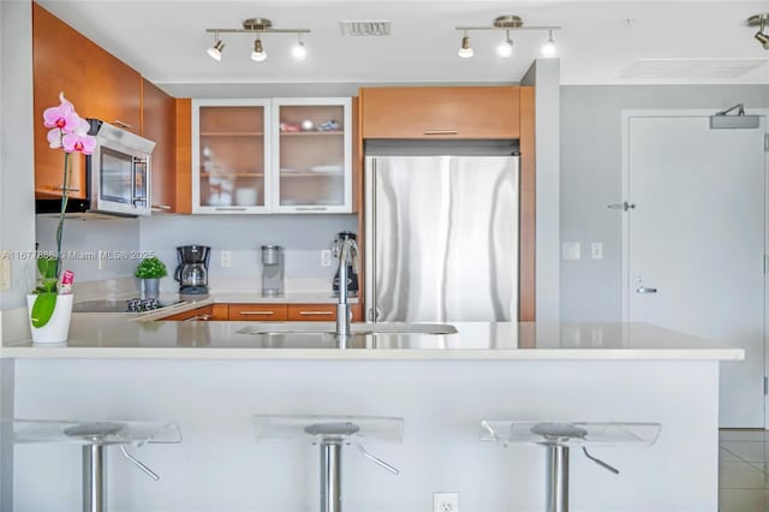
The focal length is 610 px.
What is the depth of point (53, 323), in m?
2.055
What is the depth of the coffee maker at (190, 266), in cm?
425.8
